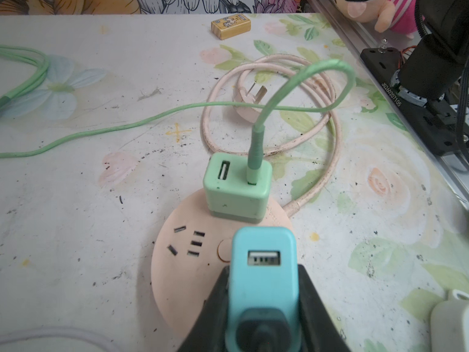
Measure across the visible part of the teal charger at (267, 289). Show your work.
True size ≈ 2.5 cm
Opposite edges: (228, 289), (298, 289)
Apparent size = 298 − 228 = 70 px
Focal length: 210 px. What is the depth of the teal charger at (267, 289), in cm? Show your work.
Depth = focal length × true size / apparent size = 210 × 2.5 / 70 = 7.5 cm
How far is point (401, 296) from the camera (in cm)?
16.7
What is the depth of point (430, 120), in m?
0.27
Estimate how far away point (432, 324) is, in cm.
15.5
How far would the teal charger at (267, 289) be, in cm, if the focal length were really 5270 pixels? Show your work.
Depth = focal length × true size / apparent size = 5270 × 2.5 / 70 = 188.2 cm
